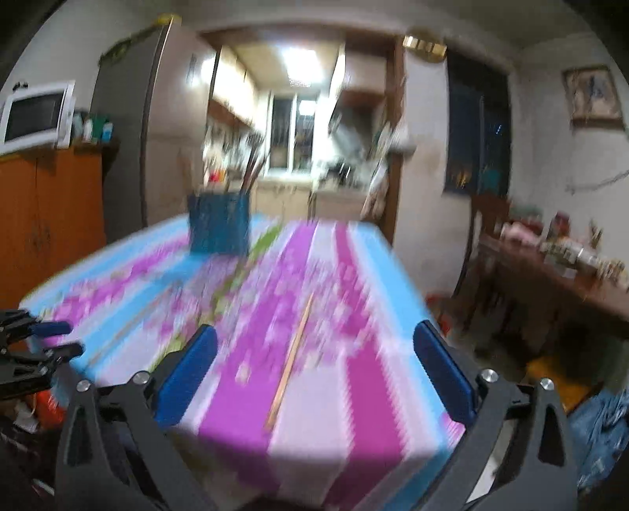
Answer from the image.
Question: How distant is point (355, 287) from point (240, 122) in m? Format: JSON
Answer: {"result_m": 3.3}

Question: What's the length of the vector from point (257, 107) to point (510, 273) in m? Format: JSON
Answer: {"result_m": 3.8}

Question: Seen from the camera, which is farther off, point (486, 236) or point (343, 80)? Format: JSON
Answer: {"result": "point (343, 80)"}

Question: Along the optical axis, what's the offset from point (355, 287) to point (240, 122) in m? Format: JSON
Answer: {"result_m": 2.4}

